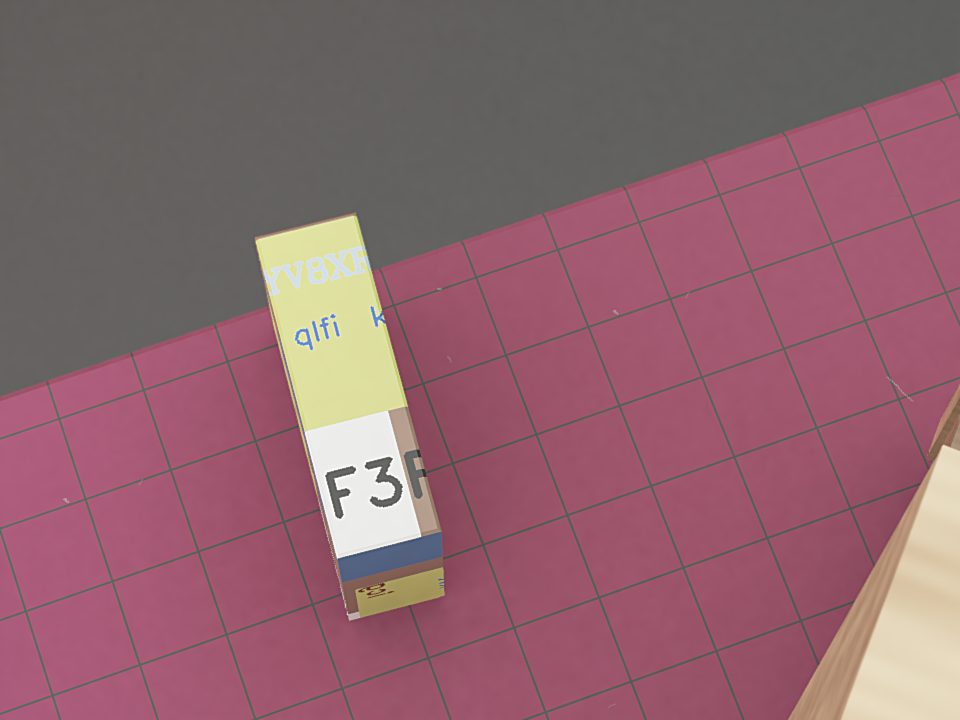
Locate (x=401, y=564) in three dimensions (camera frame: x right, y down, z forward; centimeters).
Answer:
(-2.0, 5.2, 70.5)

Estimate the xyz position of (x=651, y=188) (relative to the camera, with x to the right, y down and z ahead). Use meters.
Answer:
(0.049, -0.049, 0.788)

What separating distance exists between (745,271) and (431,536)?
0.145m

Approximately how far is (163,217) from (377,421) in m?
1.116

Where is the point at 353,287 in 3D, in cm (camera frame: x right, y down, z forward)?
(-3.2, -1.8, 70.4)

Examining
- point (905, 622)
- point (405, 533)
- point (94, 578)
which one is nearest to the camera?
point (905, 622)

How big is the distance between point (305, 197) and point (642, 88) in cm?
23.3

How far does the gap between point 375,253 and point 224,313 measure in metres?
0.104

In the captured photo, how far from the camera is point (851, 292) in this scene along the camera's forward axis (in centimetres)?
77.8

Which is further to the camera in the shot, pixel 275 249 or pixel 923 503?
pixel 275 249

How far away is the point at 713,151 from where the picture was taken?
1804 mm

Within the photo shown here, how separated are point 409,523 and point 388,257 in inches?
43.39

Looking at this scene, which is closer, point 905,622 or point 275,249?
point 905,622

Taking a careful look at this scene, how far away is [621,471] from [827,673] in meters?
0.392

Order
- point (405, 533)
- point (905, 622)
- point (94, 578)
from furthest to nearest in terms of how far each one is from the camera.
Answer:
point (94, 578) > point (405, 533) > point (905, 622)

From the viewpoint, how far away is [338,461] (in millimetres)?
689

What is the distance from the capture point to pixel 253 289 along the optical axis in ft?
5.818

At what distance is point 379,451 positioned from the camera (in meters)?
0.690

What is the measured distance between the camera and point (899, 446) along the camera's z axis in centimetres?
76.4

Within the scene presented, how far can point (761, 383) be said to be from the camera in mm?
769

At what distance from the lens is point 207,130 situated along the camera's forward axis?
1.808 m

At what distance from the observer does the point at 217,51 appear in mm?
1826

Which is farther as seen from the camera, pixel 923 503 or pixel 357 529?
pixel 357 529
